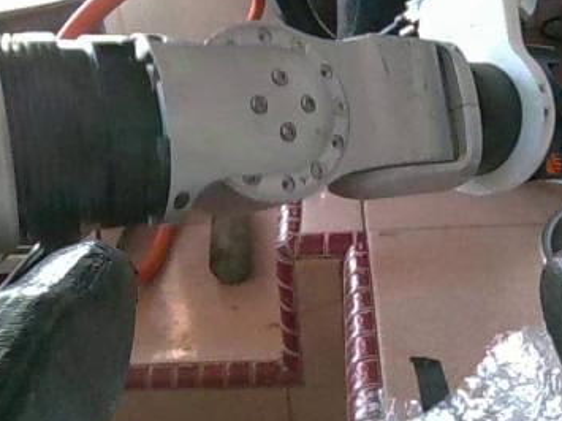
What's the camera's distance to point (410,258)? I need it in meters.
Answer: Point (410,258) sits about 0.394 m away.
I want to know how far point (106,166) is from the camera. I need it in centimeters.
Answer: Maybe 17.2 cm.
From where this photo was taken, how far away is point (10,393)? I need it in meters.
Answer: Roughly 0.063 m from the viewpoint.
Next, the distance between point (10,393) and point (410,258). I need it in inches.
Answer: They're about 13.7 in apart.
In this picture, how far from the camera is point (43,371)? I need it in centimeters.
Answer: Somewhere near 6.8 cm.
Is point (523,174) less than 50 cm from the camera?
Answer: yep
